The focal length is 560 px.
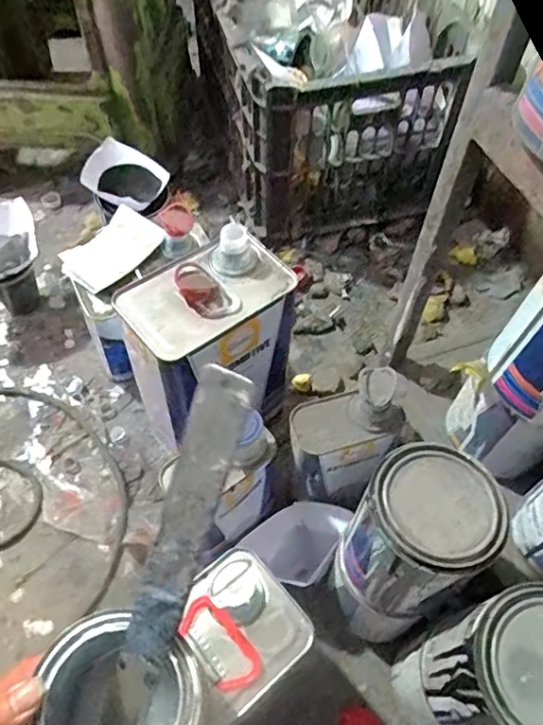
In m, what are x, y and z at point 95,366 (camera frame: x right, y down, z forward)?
(-0.257, 0.006, 0.817)

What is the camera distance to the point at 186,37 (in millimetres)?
1165

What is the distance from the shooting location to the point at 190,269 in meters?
0.57

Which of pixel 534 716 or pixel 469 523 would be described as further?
pixel 469 523

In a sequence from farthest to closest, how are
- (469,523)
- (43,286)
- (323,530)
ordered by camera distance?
(43,286), (323,530), (469,523)

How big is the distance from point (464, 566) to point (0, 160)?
1.05 meters

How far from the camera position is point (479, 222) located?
988 millimetres

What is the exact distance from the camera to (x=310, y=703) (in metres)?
0.58

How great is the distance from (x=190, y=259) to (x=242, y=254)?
0.191 ft

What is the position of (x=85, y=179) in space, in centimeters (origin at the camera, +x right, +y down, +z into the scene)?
(-26.5, -26.1, 80.5)

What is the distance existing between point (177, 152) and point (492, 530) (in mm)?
890

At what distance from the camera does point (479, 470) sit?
0.46 meters

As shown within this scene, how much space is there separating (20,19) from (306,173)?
2.384ft

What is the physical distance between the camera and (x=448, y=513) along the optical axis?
43.2cm

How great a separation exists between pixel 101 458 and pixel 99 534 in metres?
0.10

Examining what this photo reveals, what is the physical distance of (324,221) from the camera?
37.23 inches

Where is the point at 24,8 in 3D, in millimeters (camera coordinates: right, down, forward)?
(-476, -681, 1092)

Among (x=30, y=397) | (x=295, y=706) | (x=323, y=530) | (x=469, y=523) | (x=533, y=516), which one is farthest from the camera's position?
(x=30, y=397)

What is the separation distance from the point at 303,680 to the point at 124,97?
2.841 ft

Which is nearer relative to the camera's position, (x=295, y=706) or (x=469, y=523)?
(x=469, y=523)

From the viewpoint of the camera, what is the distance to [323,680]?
590mm

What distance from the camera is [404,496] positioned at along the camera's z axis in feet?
1.44

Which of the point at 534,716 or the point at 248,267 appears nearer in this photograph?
the point at 534,716
